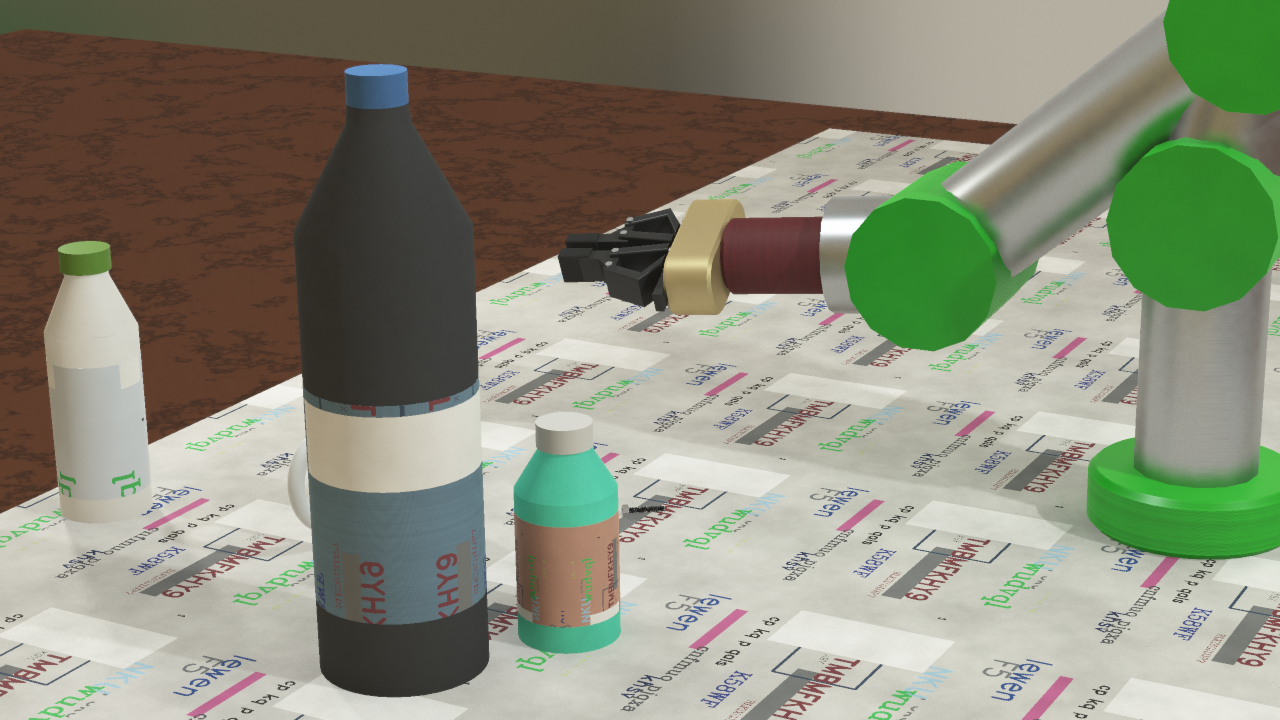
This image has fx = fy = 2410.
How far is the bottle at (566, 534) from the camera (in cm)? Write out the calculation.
True size ≈ 12.6 cm
Edges: (563, 412), (570, 653)
Apparent size = √((570 - 563)² + (653 - 412)²) = 241 px
Distance from the camera = focal length · true size / apparent size = 2410 · 12.6 / 241 = 126.0 cm
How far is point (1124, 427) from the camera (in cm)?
158.2
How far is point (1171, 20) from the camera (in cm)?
129.2
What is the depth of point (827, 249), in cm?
145.7
